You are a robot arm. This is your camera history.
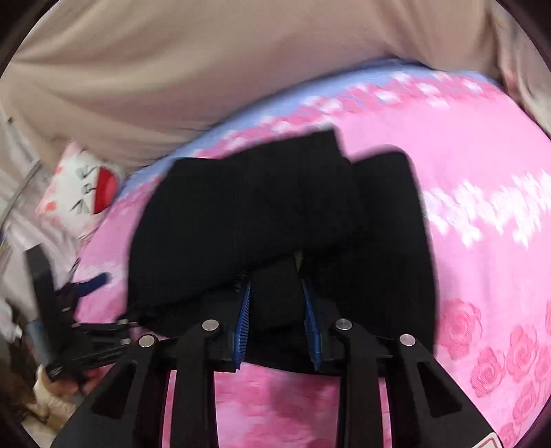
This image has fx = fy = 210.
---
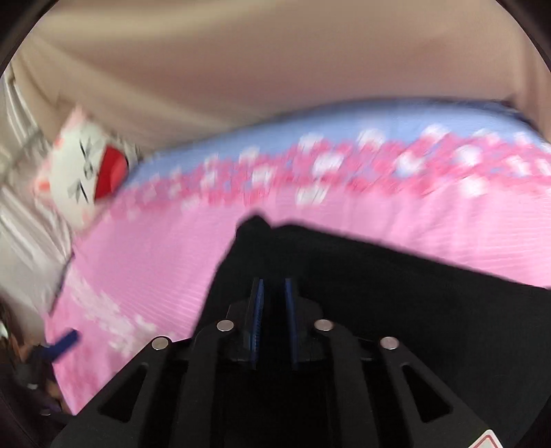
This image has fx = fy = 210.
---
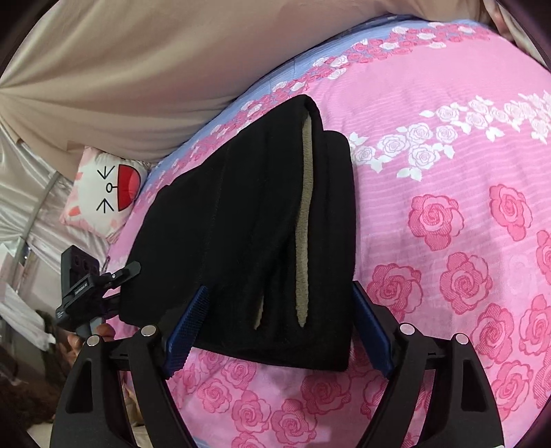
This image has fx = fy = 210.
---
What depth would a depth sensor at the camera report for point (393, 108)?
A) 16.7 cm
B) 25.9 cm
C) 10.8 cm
A
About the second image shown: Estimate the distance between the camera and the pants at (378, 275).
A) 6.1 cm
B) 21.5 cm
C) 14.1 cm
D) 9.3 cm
C
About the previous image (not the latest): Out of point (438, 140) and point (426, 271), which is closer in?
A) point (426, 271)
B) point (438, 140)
A
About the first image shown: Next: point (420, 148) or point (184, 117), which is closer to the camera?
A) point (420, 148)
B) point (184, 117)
A
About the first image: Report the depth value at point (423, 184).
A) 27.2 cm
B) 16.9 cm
B
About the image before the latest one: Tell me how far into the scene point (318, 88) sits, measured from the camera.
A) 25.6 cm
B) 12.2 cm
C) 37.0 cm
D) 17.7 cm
A
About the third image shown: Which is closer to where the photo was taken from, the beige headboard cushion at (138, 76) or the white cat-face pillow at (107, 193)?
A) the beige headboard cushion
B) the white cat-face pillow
A
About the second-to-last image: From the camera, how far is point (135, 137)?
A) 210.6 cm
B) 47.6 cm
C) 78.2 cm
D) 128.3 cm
B
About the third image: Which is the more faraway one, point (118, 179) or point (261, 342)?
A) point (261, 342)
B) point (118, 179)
B
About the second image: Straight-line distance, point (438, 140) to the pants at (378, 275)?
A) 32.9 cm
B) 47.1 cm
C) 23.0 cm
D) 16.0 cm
C
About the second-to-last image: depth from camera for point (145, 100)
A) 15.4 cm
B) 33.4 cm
B
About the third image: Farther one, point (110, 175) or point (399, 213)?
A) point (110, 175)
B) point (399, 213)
A
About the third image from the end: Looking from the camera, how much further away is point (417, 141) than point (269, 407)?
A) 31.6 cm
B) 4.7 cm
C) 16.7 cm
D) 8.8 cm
D
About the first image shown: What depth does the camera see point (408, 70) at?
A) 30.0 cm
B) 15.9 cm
A
